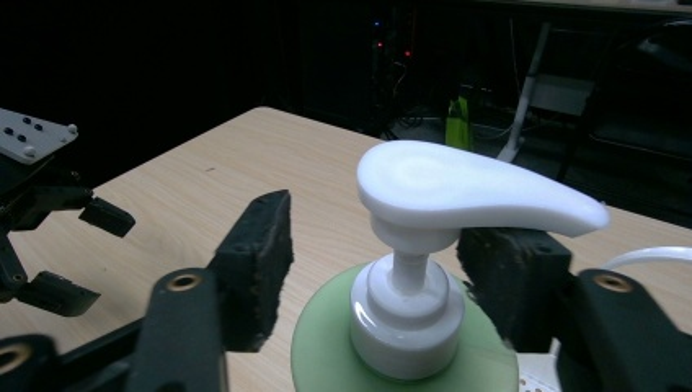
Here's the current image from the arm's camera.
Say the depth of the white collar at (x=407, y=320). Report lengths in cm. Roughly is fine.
10
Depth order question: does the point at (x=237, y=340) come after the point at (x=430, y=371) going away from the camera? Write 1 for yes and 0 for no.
0
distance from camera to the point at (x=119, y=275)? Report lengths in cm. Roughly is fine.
39
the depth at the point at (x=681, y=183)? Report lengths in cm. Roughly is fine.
151
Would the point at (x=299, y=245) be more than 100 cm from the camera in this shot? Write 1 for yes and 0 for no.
0
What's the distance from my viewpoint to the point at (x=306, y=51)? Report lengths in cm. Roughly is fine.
167
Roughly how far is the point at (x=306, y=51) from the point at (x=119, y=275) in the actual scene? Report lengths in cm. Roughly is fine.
149
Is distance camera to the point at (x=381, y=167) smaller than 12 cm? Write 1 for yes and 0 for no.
1
